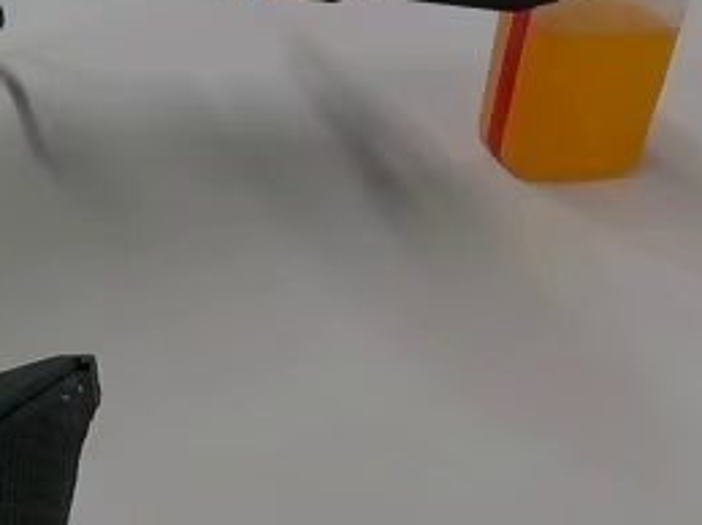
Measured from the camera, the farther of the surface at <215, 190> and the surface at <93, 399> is the surface at <215, 190>.
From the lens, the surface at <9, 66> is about 434 millimetres away.
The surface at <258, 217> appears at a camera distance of 365 millimetres.
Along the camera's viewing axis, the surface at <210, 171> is 385 millimetres out.
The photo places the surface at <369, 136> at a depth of 422 millimetres.
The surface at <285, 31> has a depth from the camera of 494 millimetres.
